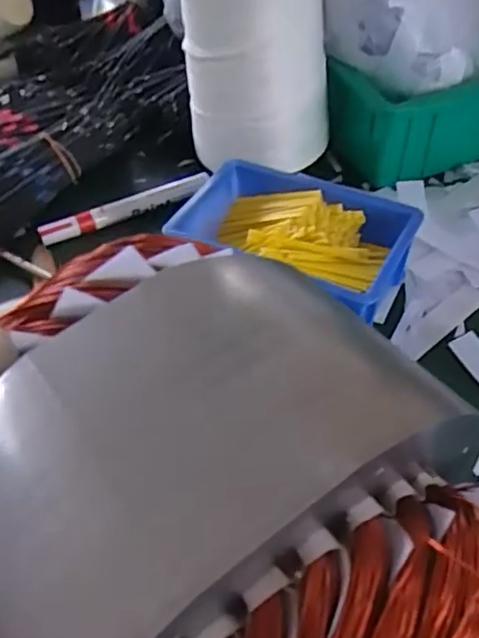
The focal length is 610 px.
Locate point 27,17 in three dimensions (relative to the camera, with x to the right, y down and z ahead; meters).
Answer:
(-0.217, -0.305, 0.649)

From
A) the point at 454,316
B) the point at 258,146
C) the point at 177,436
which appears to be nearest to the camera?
the point at 177,436

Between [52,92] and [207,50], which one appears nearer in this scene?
[207,50]

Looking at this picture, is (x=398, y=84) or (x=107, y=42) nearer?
(x=398, y=84)

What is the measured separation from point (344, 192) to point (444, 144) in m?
0.126

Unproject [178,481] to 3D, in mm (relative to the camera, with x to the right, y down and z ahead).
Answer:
(-15, 41, 150)

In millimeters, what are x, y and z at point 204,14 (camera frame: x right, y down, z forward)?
(-24, -206, 437)

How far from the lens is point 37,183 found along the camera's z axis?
49.3cm

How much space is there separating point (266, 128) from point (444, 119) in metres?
0.131

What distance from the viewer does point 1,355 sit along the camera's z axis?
0.152 m

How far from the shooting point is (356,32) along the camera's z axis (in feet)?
1.514

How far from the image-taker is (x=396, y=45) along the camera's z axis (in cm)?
45.4

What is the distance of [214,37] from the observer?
1.449 feet

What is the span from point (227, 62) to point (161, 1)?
0.889 ft

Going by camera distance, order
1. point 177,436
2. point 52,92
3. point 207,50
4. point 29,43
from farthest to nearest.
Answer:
point 29,43
point 52,92
point 207,50
point 177,436

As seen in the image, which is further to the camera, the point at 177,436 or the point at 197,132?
the point at 197,132

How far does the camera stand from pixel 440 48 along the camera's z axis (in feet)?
1.500

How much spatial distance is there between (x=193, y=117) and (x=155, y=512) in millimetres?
416

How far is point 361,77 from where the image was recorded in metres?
0.483

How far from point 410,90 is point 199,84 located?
0.157m

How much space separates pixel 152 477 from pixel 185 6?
1.299 ft

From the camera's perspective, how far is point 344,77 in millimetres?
497

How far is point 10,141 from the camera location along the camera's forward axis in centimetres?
52.9
